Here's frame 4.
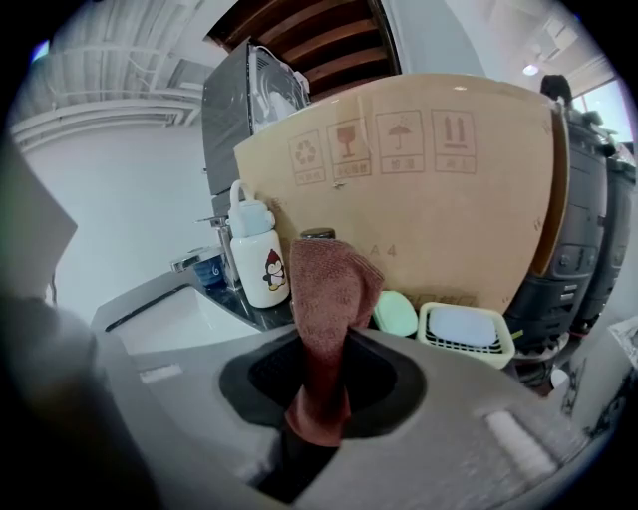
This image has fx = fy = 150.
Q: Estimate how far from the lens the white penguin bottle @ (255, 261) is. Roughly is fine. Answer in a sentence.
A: The distance from the camera to the white penguin bottle @ (255, 261) comes out to 222 mm.
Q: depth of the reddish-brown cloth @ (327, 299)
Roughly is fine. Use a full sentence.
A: The image puts the reddish-brown cloth @ (327, 299) at a depth of 87 mm.
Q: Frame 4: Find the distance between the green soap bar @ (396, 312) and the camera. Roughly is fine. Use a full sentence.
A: By my estimate, the green soap bar @ (396, 312) is 180 mm from the camera.
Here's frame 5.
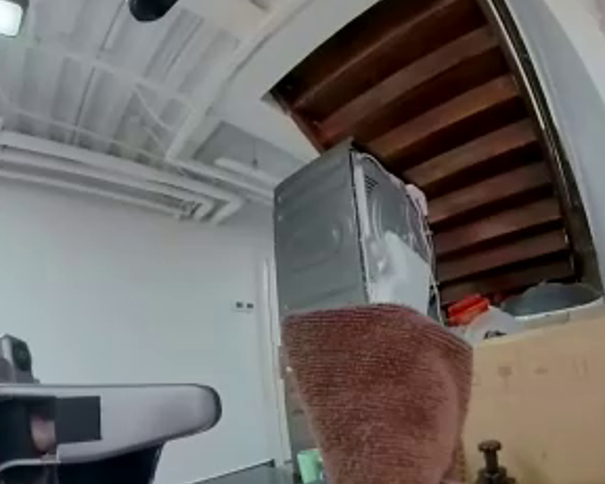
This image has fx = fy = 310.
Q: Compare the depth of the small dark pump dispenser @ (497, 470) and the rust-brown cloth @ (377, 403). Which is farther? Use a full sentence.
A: Depth comparison of the small dark pump dispenser @ (497, 470) and the rust-brown cloth @ (377, 403): the farther is the small dark pump dispenser.
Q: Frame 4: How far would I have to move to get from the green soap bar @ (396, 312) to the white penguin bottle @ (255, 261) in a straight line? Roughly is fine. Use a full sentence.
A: The distance separating the green soap bar @ (396, 312) and the white penguin bottle @ (255, 261) is roughly 216 mm.
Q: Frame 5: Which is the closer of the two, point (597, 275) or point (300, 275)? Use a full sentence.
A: Between point (597, 275) and point (300, 275), the one closer to the camera is point (300, 275).
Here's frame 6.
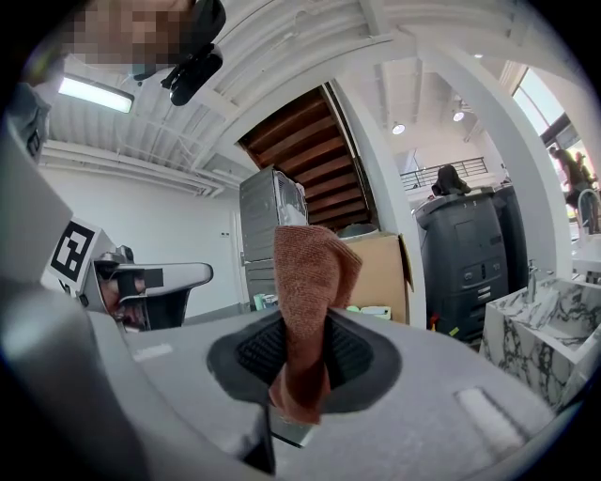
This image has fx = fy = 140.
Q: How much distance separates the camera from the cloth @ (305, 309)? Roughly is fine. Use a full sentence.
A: In camera coordinates, the cloth @ (305, 309) has a depth of 84 mm.
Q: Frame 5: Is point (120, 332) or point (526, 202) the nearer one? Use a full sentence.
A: Weighing point (120, 332) against point (526, 202) for camera distance, the nearer is point (526, 202).
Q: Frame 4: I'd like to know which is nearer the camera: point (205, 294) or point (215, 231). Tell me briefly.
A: Depth-wise, of point (205, 294) and point (215, 231), the nearer is point (215, 231).
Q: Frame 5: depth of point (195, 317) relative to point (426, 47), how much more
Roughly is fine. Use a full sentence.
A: Subtracting the depth of point (426, 47) from that of point (195, 317) gives 1046 mm.
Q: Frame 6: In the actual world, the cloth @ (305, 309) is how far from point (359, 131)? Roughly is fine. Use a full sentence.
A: Point (359, 131) lies at a distance from the cloth @ (305, 309) of about 1474 mm.
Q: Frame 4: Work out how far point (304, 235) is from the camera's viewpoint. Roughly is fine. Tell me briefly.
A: Point (304, 235) appears at a camera distance of 145 mm.
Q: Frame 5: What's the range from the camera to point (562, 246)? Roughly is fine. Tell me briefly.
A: The distance from the camera to point (562, 246) is 1764 mm.
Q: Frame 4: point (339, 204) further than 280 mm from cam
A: No
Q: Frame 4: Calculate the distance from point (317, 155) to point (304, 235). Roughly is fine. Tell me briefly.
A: The distance from point (317, 155) to point (304, 235) is 112 mm.
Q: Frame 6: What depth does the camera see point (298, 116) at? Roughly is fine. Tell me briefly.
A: The image puts point (298, 116) at a depth of 1364 mm.
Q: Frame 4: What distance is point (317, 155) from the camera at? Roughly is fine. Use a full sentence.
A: Relative to the camera, point (317, 155) sits at a depth of 175 mm.
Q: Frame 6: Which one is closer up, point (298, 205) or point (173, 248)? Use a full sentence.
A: Of point (173, 248) and point (298, 205), the one nearer the lens is point (298, 205).
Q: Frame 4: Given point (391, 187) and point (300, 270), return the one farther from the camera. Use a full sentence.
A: Between point (391, 187) and point (300, 270), the one lying at greater depth is point (391, 187).
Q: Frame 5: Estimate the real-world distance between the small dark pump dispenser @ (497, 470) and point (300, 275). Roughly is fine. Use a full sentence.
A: The Euclidean distance from the small dark pump dispenser @ (497, 470) to point (300, 275) measures 1010 mm.
